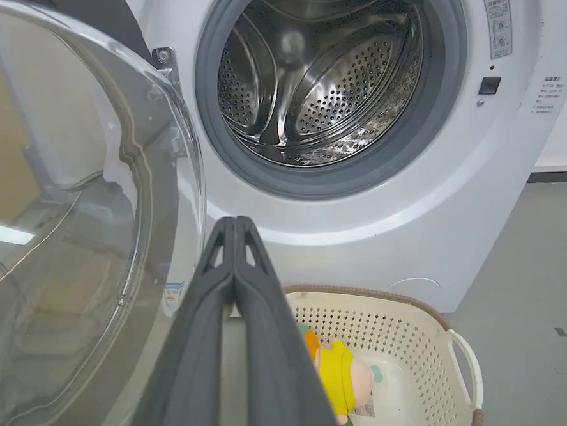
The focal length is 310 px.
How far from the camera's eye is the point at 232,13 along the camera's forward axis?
0.345 meters

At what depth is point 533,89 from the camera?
41.4cm

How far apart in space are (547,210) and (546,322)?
472 mm

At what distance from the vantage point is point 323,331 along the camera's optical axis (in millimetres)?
622

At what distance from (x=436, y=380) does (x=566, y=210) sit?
840 millimetres

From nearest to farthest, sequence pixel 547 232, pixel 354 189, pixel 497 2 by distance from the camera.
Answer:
pixel 497 2 → pixel 354 189 → pixel 547 232

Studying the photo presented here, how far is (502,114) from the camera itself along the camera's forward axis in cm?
44.7

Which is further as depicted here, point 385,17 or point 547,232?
point 547,232

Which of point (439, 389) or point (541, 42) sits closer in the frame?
point (541, 42)

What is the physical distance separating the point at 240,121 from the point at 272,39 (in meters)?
0.199

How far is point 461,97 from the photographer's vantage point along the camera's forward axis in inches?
17.12

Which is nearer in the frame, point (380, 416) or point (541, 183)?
point (380, 416)

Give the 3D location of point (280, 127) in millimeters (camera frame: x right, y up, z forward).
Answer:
(-9, 226, 836)

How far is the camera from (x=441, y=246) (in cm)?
57.0

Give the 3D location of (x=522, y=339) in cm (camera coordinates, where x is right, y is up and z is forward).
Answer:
(48.3, -25.6, 68.2)

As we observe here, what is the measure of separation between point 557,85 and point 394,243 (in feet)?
0.981

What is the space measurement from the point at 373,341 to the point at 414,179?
12.58 inches

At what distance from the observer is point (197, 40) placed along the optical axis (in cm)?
36.3

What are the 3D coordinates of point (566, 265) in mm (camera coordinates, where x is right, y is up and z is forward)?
(707, -131, 849)

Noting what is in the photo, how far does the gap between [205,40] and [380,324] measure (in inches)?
21.54

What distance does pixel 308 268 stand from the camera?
582 millimetres

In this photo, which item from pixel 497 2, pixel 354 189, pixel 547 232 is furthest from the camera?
pixel 547 232

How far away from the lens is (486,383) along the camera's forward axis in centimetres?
60.6
